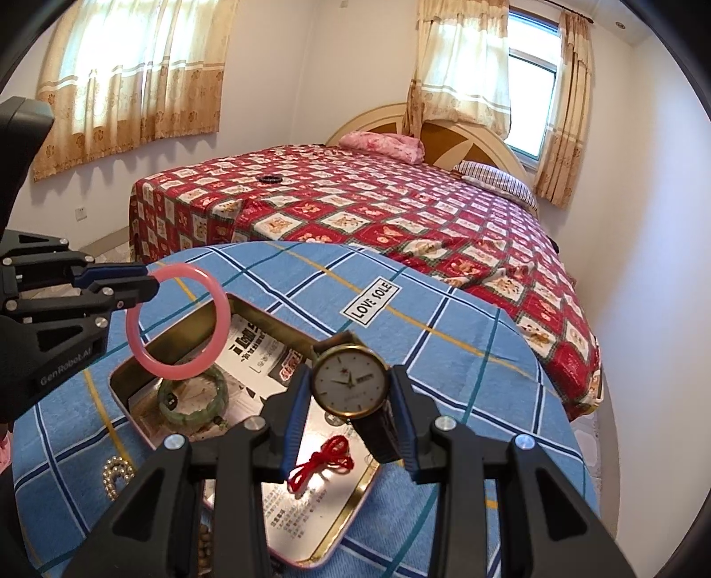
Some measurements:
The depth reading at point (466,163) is 1.64 m.
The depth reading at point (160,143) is 1.33 m.
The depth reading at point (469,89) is 1.44 m.
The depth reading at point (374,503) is 0.15 m.
